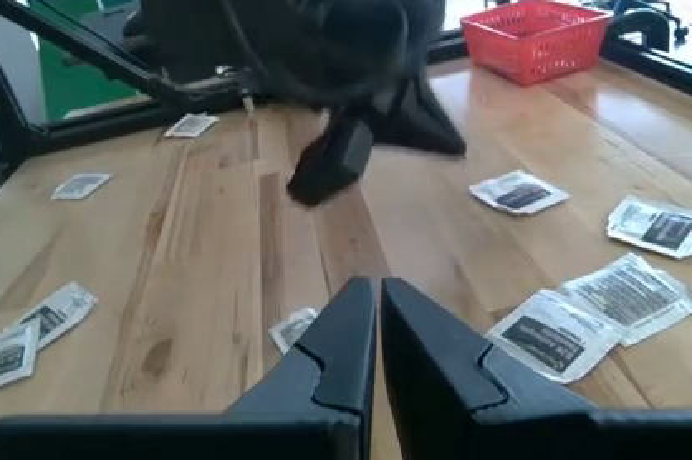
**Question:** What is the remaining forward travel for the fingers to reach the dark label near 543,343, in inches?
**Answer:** 5.5 in

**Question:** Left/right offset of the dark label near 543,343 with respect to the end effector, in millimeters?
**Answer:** right by 98 mm

